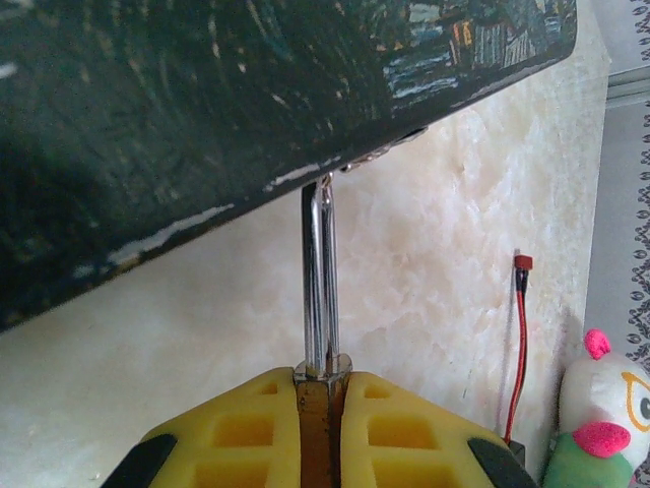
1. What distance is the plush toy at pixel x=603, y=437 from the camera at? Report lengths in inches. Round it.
14
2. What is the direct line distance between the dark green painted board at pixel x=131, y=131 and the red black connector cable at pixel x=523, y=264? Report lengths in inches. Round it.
14
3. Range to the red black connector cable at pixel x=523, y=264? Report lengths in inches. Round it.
13
